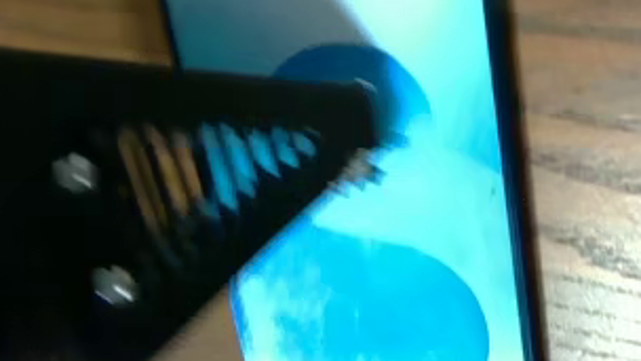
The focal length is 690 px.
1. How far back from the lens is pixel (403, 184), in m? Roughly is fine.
0.17 m
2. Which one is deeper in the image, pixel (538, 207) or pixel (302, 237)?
pixel (302, 237)
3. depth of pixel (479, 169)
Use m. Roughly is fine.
0.15 m
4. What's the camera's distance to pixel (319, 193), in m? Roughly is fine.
0.15 m
